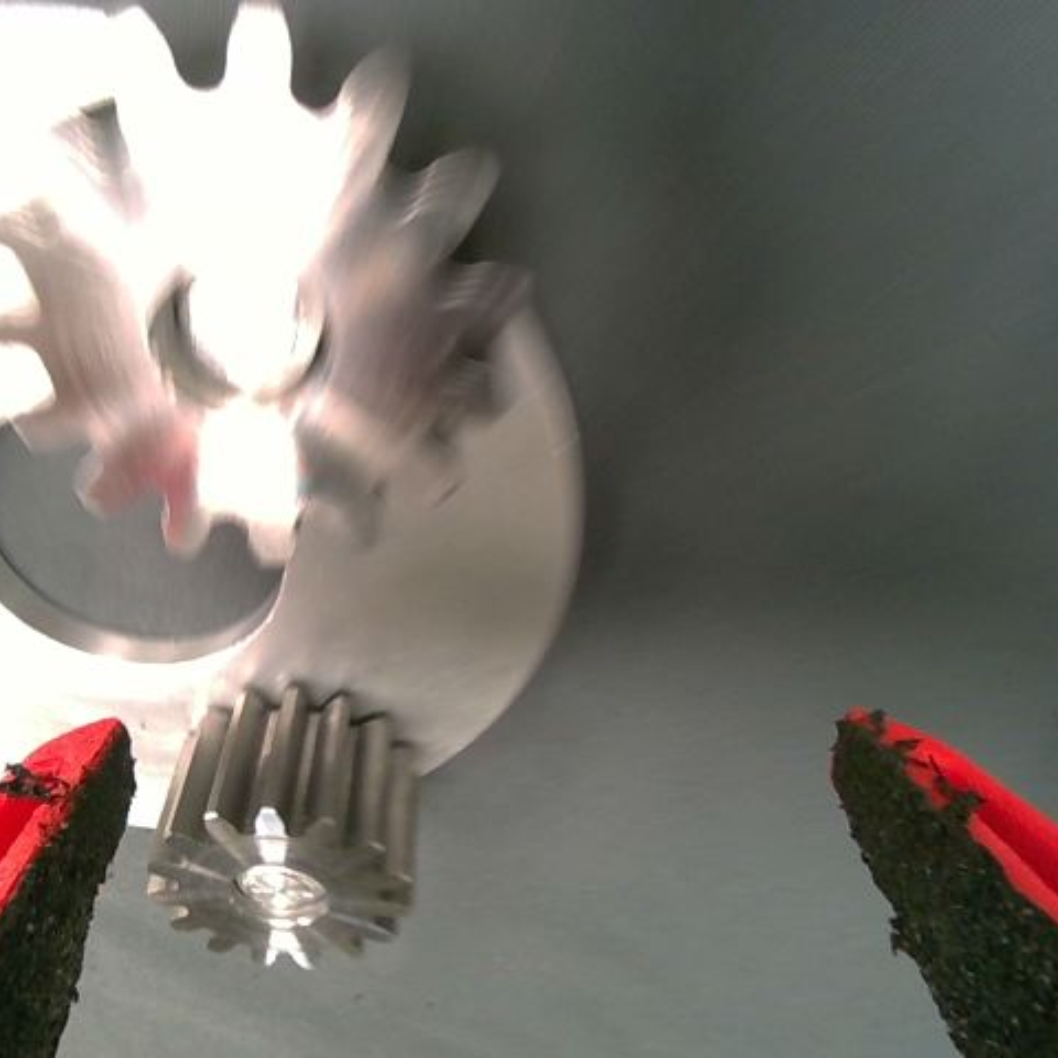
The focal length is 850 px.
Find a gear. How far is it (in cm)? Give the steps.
Location: (283, 849)
Endpoints: (275, 960), (292, 689)
Apparent size = √((292 - 275)² + (960 - 689)²) = 272 px
True size ≈ 4.4 cm
Depth = focal length · true size / apparent size = 850 · 4.4 / 272 = 13.8 cm
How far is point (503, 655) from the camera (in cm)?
14.0
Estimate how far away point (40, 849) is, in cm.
7.4
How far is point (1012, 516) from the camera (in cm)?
13.2
